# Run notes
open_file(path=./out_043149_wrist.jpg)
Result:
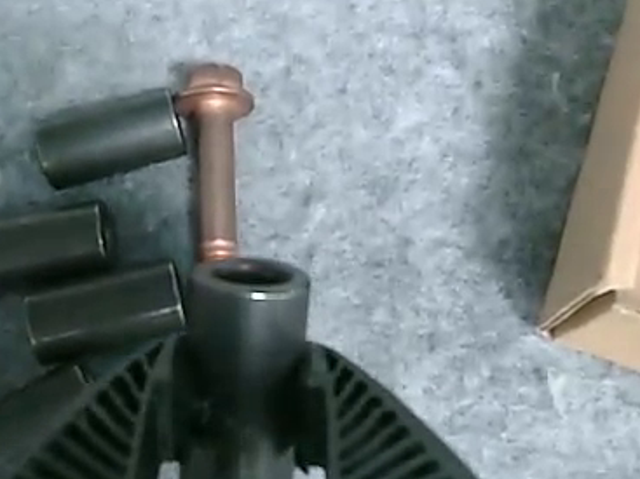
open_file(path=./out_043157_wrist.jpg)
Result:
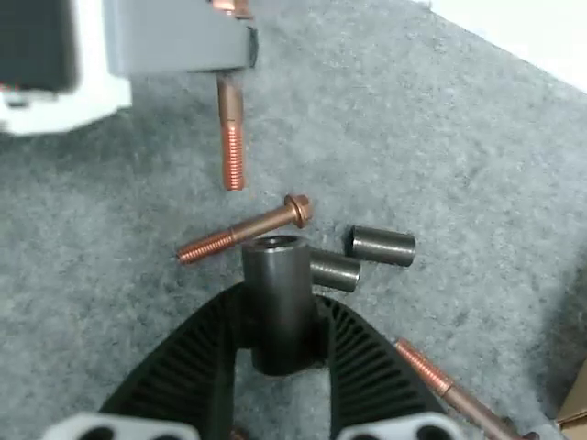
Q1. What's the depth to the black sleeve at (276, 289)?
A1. approximately 10.9 cm

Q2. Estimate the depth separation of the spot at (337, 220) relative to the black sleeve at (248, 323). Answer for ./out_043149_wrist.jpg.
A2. approximately 7.4 cm

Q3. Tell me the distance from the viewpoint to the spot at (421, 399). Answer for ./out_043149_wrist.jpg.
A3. approximately 17.8 cm

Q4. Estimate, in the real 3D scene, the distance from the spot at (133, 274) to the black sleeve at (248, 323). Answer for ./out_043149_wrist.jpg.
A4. approximately 6.3 cm

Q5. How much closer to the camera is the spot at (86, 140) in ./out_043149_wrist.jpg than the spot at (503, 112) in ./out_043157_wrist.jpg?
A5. 15.5 cm

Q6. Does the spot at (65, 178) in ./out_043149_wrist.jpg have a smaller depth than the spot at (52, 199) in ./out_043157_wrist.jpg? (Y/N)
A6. Y

